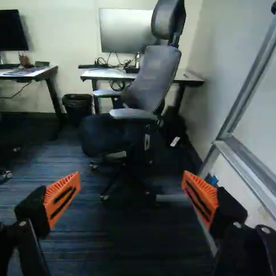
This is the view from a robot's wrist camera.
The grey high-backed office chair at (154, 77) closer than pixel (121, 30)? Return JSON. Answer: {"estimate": true}
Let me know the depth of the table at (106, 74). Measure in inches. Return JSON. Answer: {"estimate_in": 54.0}
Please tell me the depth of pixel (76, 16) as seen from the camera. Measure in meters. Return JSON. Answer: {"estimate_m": 1.441}
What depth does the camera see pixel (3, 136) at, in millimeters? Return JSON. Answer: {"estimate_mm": 1593}
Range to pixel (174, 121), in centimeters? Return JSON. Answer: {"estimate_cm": 178.3}
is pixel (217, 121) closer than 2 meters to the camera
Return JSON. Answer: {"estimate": true}
